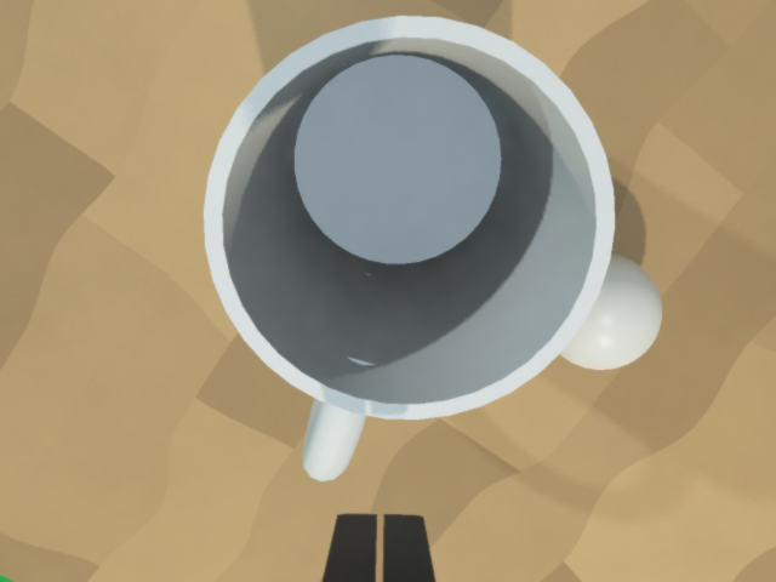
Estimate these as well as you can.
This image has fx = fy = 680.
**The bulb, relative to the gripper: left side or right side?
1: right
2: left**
1

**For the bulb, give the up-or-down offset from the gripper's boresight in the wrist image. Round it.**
1 centimeter up

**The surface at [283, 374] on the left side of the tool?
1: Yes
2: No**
1

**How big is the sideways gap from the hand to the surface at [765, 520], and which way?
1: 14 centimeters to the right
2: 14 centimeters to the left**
1

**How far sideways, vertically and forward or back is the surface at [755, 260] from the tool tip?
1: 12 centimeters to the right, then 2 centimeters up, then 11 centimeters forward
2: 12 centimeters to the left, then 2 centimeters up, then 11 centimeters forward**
1

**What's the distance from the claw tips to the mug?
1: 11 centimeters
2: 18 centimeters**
1

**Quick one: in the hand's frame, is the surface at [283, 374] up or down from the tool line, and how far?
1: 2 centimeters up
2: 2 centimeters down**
1

